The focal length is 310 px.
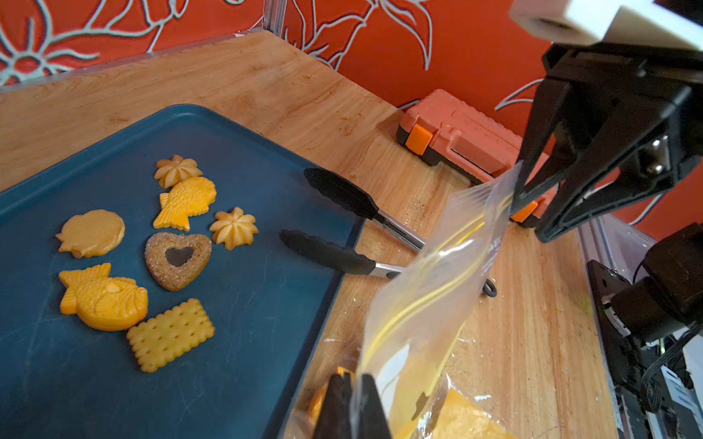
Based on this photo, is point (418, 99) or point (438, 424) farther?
point (418, 99)

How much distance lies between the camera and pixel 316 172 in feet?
1.192

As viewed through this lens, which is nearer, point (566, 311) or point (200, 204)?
point (200, 204)

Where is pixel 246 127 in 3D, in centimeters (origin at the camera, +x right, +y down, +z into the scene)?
(-14.3, -11.8, 42.6)

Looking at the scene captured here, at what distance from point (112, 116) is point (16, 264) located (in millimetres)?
194

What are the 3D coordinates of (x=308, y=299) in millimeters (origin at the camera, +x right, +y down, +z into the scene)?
(-39, 68, 286)

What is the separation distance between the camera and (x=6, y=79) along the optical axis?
0.354 metres

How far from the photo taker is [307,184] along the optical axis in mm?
386

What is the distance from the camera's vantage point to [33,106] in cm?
32.8

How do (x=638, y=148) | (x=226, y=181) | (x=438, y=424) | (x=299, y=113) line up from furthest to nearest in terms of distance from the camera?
(x=299, y=113), (x=226, y=181), (x=438, y=424), (x=638, y=148)

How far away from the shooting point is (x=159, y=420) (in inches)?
7.82

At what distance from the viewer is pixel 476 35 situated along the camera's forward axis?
584 millimetres

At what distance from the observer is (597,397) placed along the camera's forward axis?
328mm

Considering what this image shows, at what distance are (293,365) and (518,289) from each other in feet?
0.986

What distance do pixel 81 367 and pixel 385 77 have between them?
673 millimetres

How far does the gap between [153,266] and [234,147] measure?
0.593 ft

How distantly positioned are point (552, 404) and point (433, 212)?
23.9 centimetres

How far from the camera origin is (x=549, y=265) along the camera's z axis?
1.477 ft

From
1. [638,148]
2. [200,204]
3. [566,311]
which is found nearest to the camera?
[638,148]

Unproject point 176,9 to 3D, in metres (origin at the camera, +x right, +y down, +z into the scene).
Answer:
(-0.281, -0.316, 0.498)

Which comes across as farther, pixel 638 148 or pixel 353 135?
pixel 353 135

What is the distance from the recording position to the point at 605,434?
0.993 ft

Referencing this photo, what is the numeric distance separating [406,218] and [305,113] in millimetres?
231
